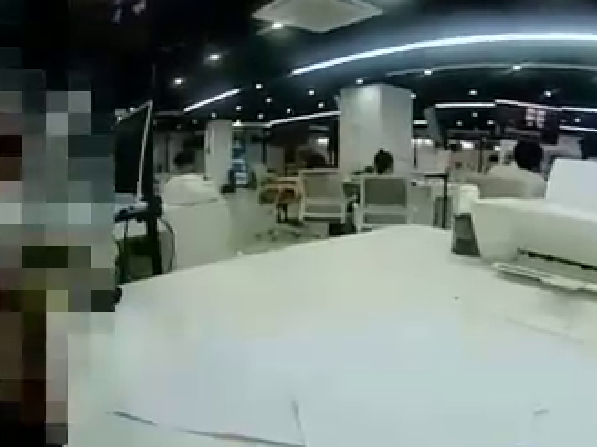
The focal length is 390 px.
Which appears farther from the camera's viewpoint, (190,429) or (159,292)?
(159,292)

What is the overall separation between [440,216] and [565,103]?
3085mm

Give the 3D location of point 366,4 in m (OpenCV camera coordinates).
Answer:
(0.499, -2.019, 3.062)

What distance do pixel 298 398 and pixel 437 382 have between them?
14.5 cm

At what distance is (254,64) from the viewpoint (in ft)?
17.024

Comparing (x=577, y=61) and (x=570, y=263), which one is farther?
(x=577, y=61)

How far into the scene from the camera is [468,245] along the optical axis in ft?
2.910

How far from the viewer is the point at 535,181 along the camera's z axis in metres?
2.180

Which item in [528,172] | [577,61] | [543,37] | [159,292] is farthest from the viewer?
[577,61]

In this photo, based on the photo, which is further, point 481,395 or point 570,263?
point 570,263

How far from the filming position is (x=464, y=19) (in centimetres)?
338.9

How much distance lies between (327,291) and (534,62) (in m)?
5.327

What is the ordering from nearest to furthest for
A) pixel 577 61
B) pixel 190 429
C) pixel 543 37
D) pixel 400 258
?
1. pixel 190 429
2. pixel 400 258
3. pixel 543 37
4. pixel 577 61

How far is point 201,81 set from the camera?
18.050ft

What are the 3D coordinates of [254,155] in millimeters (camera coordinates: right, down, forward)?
(-648, -980, 5499)

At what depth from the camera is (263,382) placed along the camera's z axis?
0.378 m

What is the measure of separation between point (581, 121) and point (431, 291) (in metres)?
5.723

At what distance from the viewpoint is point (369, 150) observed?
17.916 feet

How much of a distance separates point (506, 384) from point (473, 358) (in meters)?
0.064

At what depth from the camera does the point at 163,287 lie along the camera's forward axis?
2.358 ft

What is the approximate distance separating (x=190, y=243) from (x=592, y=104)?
562.0 cm

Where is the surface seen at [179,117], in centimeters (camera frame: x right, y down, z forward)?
(-179.3, -159.9, 540.5)

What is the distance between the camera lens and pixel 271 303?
0.612m
